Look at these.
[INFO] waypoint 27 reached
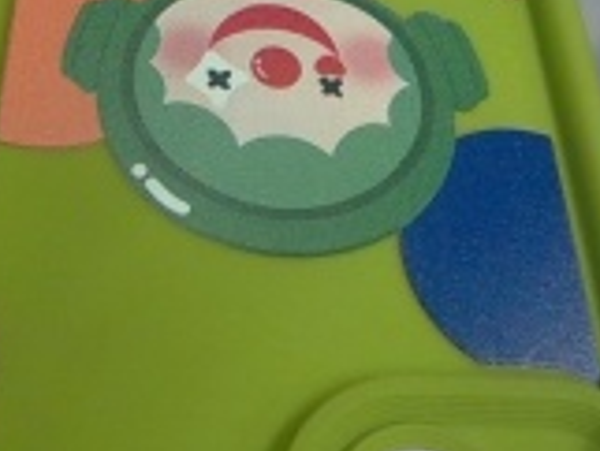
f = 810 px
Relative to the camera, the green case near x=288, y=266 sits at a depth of 7.5cm.
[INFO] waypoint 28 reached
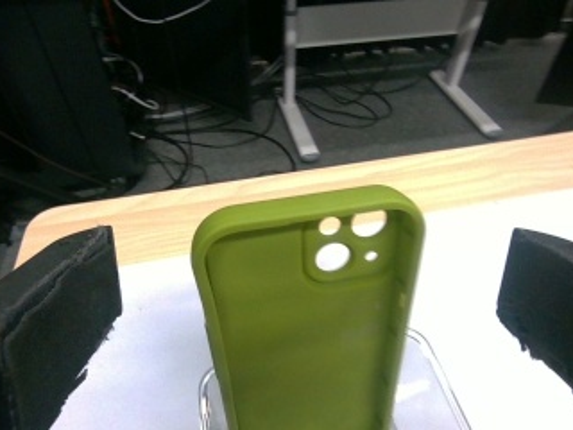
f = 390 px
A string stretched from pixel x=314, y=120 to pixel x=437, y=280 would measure 138.1cm.
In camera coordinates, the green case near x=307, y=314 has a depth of 14.9cm.
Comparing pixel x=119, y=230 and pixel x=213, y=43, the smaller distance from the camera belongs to pixel x=119, y=230.
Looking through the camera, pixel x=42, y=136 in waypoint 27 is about 7.8cm away.
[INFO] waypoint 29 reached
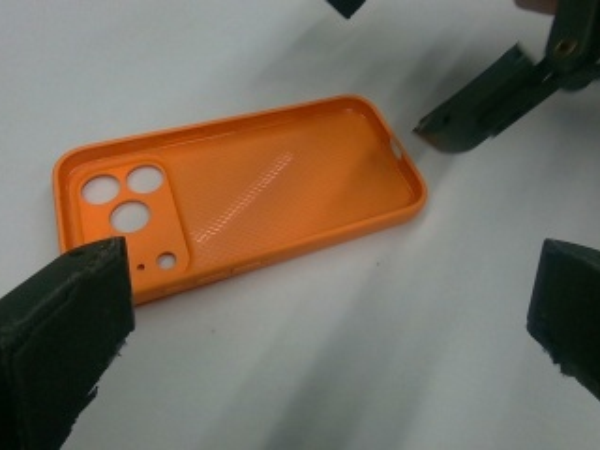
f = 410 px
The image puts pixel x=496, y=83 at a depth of 12.8cm.
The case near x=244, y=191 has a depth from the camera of 18.6cm.
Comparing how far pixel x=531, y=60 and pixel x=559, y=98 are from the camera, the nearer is pixel x=531, y=60.
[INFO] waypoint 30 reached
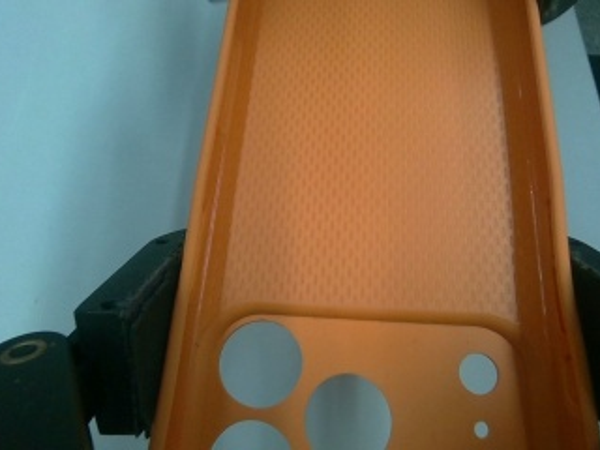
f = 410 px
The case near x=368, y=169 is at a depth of 8.8cm.
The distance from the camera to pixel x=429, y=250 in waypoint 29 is 18.1cm.
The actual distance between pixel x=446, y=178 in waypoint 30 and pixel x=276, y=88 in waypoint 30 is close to 4.5cm.
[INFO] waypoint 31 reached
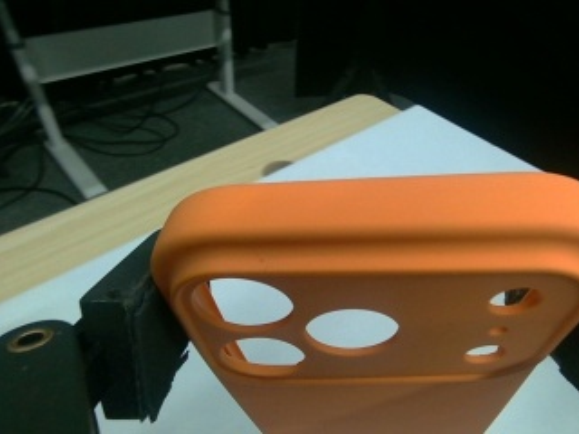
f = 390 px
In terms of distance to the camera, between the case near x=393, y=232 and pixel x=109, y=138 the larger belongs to pixel x=109, y=138.
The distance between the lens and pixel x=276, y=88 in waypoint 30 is 9.7cm.
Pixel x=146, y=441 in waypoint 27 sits 6.6cm from the camera.
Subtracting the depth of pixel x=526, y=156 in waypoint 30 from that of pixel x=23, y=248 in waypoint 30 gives 9.4cm.
